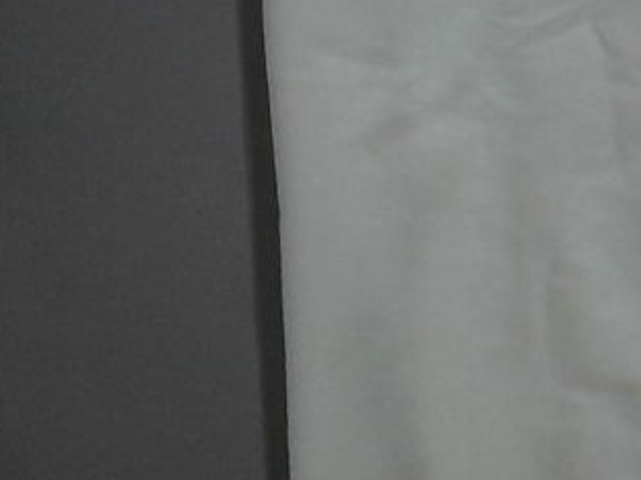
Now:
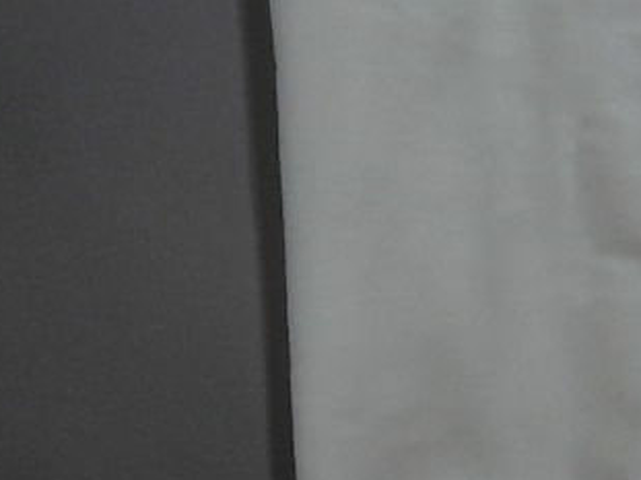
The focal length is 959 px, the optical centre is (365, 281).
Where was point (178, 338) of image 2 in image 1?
[186, 461]
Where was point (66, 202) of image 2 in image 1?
[88, 335]
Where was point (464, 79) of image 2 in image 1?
[446, 227]
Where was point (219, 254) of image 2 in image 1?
[224, 383]
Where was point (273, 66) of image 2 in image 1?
[275, 212]
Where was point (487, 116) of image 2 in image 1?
[466, 261]
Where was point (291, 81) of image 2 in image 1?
[292, 227]
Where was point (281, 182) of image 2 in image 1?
[281, 317]
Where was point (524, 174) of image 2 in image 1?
[498, 314]
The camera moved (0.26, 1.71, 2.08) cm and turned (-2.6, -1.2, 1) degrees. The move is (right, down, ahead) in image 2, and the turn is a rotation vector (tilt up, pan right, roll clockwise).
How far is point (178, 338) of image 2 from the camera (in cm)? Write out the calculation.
Same point in image 1: (186, 461)
Lens distortion: small
Corrected for the turn = (186, 461) rotated by (2.6, 1.2, -1) degrees = (211, 419)
Parallax in y = 419 - 338 = 81 px
Pixels from centre = 419 - 281 = 138 px
Depth = (focal length * move down - pixels from centre * move ahead) / parallax = (959 * 1.71 - 138 * 2.08) / 81 = (1639.89 - 287.04) / 81 = 1352.85 / 81 = 16.7 cm
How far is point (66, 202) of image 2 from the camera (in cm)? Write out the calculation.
Same point in image 1: (88, 335)
Lens distortion: small
Corrected for the turn = (88, 335) rotated by (2.6, 1.2, -1) degrees = (111, 296)
Parallax in y = 296 - 202 = 94 px
Pixels from centre = 296 - 281 = 15 px
Depth = (focal length * move down - pixels from centre * move ahead) / parallax = (959 * 1.71 - 15 * 2.08) / 94 = (1639.89 - 31.2) / 94 = 1608.69 / 94 = 17.1 cm
